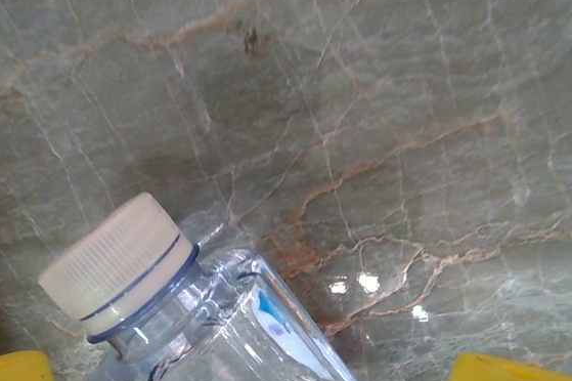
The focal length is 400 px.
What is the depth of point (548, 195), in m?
0.113
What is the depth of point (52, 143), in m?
0.114
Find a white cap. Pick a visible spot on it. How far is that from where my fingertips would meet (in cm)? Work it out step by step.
Where the fingertips would meet: at (250, 370), depth ≈ 9.3 cm
White cap: at (117, 264), depth ≈ 9.2 cm
Forward = object depth - fingertip depth = 9.2 - 9.3 = -0.1 cm
Right of the fingertips ≈ -3.1 cm
Down from the fingertips ≈ -2.5 cm
Total distance = sqrt(forward^2 + right^2 + down^2) = sqrt((-0.1)^2 + (-3.1)^2 + (-2.5)^2) = 4.0 cm
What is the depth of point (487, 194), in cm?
11.4
